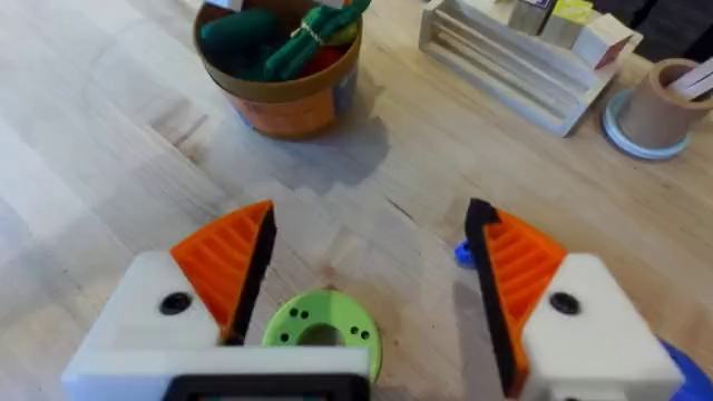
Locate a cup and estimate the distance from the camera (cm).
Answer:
(663, 106), 34.5 cm

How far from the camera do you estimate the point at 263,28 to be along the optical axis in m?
0.368

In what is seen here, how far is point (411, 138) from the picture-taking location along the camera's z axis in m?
0.402

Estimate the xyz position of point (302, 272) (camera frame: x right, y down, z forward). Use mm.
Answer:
(-50, 66, 345)

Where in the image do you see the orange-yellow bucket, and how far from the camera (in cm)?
(283, 88), 31.1 cm

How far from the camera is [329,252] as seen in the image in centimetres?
35.3

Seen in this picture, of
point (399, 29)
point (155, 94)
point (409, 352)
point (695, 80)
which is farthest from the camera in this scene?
point (399, 29)

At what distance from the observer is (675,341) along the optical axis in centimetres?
31.9

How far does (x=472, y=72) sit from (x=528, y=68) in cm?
5.5

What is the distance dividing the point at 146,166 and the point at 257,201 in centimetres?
11.7

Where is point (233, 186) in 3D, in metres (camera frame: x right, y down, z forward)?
(-0.120, -0.008, 0.381)

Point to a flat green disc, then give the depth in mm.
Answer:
(323, 328), 312 mm

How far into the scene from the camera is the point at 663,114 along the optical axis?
0.349 m

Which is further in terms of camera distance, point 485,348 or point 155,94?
point 155,94

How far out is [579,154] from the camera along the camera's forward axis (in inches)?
15.47

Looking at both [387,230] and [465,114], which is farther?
[465,114]

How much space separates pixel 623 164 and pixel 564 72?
0.343 feet

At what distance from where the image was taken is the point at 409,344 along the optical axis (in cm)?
32.0

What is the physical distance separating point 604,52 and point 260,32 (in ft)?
0.994

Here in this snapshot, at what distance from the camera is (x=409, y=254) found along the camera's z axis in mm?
351

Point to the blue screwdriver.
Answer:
(462, 255)
